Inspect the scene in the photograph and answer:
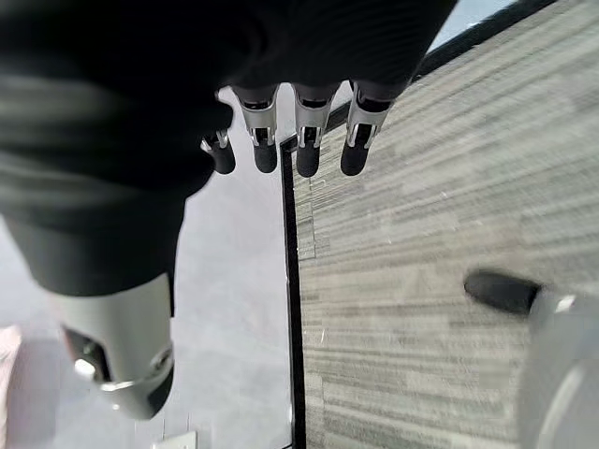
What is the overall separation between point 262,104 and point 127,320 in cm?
10.0

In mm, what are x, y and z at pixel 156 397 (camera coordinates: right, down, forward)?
(-35, 44, 82)

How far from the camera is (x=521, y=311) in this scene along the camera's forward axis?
0.52m

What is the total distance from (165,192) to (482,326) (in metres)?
0.66

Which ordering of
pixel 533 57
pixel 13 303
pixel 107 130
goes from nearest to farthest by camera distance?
pixel 107 130 < pixel 13 303 < pixel 533 57

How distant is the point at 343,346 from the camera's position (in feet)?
2.46

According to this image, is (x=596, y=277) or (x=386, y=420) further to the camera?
(x=386, y=420)

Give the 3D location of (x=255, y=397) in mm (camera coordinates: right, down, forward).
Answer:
(-69, 371, 694)

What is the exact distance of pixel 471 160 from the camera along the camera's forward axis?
60.7 cm

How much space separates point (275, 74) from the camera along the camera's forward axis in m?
0.08

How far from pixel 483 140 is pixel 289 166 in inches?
19.42

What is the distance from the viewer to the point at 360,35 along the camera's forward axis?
73 mm

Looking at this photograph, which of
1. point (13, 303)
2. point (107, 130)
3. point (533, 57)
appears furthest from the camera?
point (533, 57)

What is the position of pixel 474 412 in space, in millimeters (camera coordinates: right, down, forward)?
(349, 323, 546)

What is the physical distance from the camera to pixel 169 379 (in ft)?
0.28

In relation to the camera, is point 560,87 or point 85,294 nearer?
point 85,294

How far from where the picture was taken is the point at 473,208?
59.1 centimetres

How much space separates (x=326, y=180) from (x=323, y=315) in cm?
38.7

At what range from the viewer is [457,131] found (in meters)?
0.63

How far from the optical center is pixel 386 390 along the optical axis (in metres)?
0.66

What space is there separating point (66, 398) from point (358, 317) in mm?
590

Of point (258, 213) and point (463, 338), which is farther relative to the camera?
point (258, 213)

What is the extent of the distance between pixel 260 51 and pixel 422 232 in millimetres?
662
